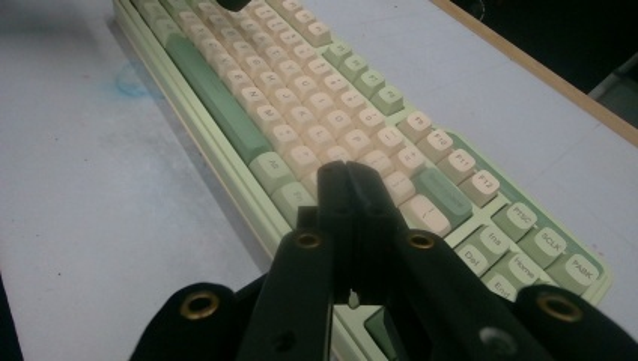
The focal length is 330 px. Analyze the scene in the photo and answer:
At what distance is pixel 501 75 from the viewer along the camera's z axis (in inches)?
14.45

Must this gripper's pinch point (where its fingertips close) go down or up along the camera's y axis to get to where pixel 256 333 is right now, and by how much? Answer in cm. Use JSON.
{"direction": "down", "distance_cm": 1.7}

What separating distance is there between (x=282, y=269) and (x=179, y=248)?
123 millimetres

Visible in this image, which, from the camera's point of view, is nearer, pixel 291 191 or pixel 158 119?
pixel 291 191

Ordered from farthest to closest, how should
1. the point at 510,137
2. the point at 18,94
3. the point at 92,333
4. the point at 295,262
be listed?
the point at 510,137, the point at 18,94, the point at 92,333, the point at 295,262

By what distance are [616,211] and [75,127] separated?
0.41m

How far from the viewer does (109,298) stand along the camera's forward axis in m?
0.15

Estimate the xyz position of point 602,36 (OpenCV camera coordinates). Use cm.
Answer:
(113.6, -57.3, 130.0)

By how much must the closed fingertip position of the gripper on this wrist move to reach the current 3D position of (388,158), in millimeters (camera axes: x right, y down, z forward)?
(34, -20, 84)

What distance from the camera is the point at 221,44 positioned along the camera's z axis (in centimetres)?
24.0

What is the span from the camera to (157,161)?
0.645 ft

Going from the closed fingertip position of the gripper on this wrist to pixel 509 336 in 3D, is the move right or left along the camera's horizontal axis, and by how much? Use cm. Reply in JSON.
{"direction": "right", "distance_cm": 2.0}

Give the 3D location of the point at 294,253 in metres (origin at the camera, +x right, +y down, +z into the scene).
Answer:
(-0.005, 0.016, 0.069)

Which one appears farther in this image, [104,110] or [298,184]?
[104,110]

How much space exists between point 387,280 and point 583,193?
285mm

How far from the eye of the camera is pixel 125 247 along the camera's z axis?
0.532 ft

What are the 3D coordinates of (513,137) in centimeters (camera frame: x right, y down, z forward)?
(18.0, -3.9, 29.9)

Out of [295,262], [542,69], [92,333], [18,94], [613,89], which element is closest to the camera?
[295,262]

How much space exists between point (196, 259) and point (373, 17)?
0.34 meters

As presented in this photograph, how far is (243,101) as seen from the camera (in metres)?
0.21

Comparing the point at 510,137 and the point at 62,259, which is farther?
the point at 510,137

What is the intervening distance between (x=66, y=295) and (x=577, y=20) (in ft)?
6.10

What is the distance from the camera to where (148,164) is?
0.19 metres

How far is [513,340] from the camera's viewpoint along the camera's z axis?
1.89 inches

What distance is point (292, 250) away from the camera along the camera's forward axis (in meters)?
0.07

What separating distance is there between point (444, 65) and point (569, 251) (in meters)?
0.23

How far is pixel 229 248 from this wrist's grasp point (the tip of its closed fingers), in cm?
8.9
